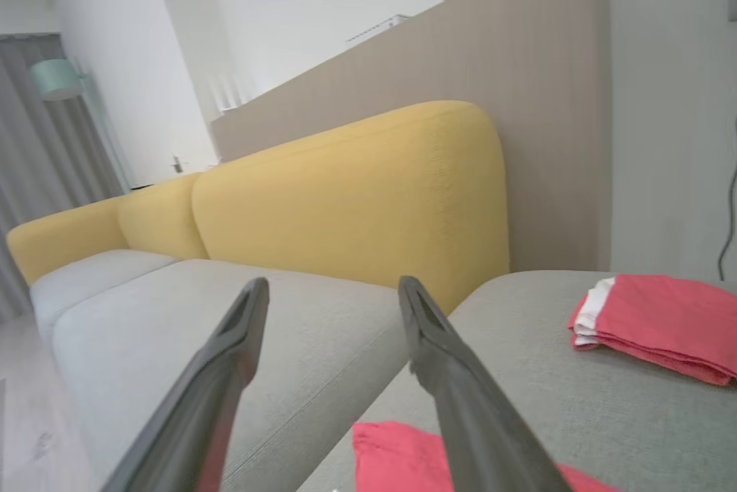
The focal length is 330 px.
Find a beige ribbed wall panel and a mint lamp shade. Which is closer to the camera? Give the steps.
Beige ribbed wall panel: pixel (509, 62), depth ≈ 69.4 cm
Mint lamp shade: pixel (56, 78), depth ≈ 219.1 cm
Comparison: 69.4 < 219.1
Closer: beige ribbed wall panel
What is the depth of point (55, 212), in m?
2.646
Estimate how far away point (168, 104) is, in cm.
176.4
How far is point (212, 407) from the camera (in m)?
0.066
